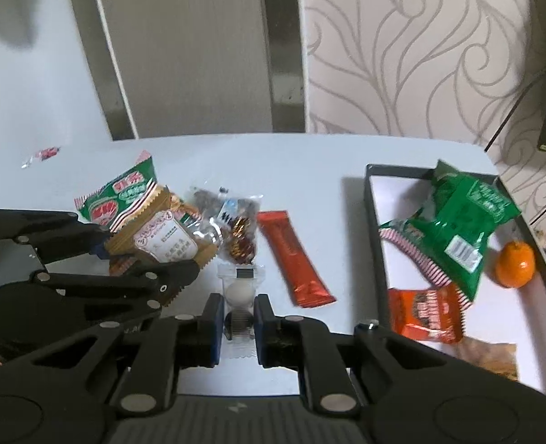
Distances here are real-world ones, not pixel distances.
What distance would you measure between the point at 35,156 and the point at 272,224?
0.499 meters

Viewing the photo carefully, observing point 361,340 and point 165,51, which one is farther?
point 165,51

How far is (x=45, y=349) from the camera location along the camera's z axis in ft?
0.211

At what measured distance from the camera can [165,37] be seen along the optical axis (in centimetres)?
47.5

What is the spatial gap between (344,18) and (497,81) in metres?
0.304

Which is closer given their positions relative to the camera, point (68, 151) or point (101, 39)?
point (101, 39)

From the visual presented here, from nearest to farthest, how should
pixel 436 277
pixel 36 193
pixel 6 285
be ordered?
pixel 6 285, pixel 436 277, pixel 36 193

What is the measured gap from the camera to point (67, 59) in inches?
21.53

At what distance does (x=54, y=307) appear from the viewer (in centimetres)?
11.9

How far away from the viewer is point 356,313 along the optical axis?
26.6 cm

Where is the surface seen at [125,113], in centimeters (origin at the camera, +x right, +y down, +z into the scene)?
(-27.5, -20.8, 57.5)

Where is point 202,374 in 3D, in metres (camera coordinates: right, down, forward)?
(-0.051, 0.114, 0.230)

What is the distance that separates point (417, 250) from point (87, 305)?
0.871 ft

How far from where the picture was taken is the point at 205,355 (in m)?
0.089

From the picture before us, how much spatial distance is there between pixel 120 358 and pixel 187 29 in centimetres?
52.4

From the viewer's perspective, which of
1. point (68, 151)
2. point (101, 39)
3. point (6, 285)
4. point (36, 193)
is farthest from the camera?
point (68, 151)

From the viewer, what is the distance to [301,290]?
0.902 ft

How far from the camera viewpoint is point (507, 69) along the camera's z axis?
0.458 metres

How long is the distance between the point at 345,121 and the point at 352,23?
0.605 feet

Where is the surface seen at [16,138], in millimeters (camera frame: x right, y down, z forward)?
(-534, -180, 546)

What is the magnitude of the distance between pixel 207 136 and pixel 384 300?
36.8 cm

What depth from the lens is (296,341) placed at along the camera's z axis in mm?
98

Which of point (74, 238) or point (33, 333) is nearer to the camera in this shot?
point (33, 333)
